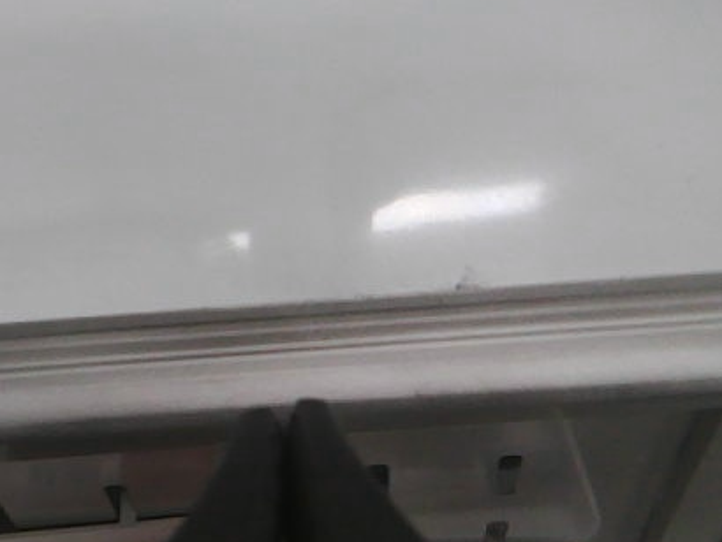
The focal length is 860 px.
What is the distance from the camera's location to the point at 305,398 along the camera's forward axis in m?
0.123

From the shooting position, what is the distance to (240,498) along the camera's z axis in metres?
0.088

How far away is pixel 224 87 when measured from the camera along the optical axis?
0.496 feet

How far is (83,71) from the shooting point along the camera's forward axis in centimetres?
14.8

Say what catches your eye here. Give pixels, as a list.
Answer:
- rail (282,351)

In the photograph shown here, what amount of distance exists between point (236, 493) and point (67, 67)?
0.092 meters

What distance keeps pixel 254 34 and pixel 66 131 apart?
38 mm

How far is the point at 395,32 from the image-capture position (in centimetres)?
15.8

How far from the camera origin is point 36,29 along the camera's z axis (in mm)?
149

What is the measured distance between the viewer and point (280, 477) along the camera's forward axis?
0.094 meters

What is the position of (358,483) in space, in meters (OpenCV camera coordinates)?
(0.000, 0.022, 0.092)

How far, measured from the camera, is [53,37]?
5.85 inches

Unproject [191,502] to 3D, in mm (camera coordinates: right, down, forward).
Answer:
(-43, 59, 219)
